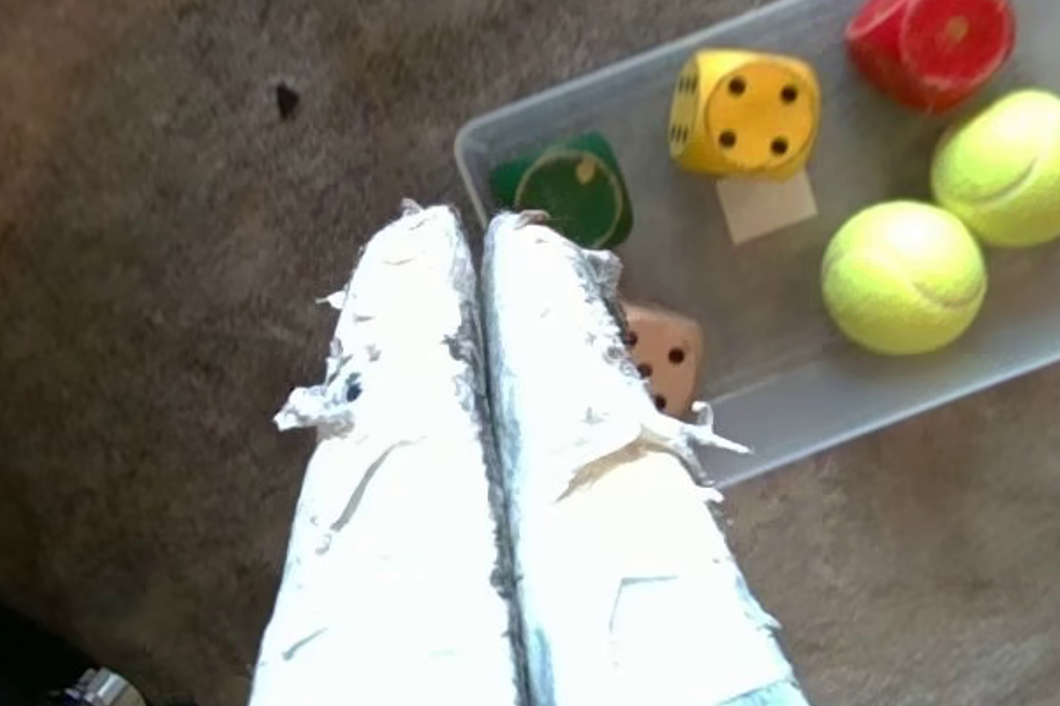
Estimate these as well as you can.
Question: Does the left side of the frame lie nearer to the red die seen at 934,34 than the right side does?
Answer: No.

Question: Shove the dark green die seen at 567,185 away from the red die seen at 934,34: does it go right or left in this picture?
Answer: Left.

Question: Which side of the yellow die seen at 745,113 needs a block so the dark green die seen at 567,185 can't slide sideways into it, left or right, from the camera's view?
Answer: Left.

